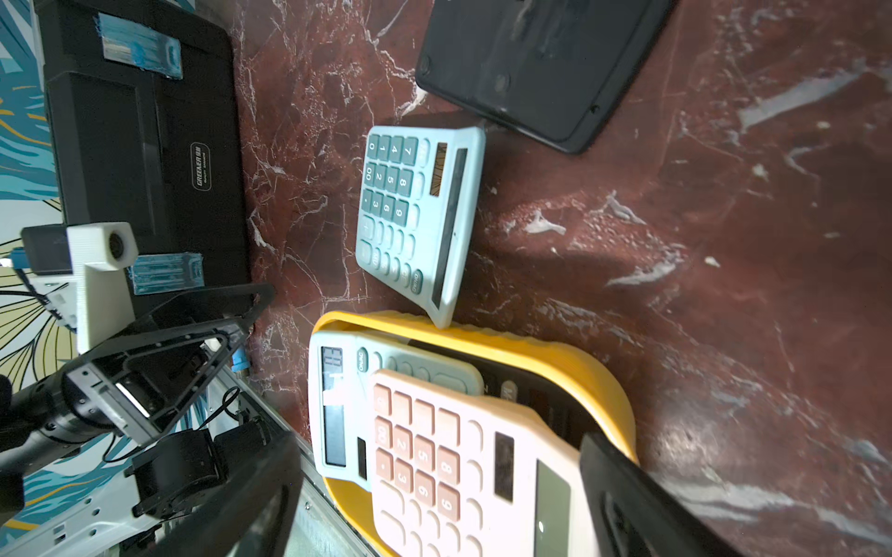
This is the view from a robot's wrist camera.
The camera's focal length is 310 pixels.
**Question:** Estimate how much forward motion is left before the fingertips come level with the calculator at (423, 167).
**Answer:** 6.8 inches along the approach axis.

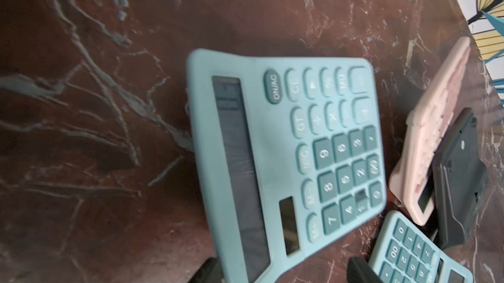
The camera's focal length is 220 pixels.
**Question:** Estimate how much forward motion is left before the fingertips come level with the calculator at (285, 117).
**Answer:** 1.9 inches along the approach axis.

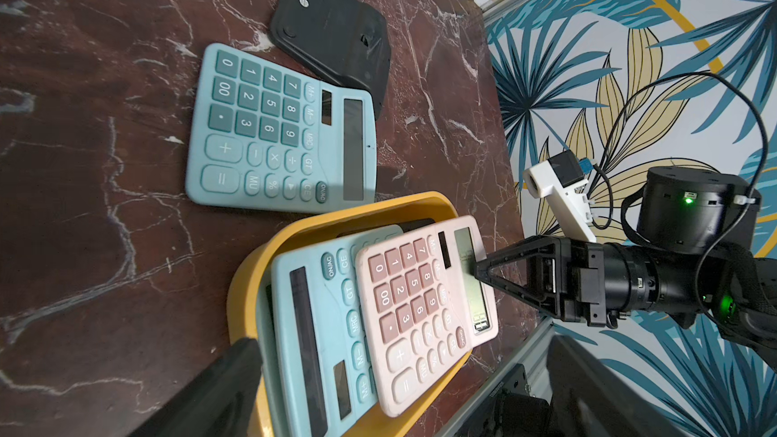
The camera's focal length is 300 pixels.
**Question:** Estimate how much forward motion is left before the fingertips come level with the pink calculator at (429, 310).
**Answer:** 4.9 inches along the approach axis.

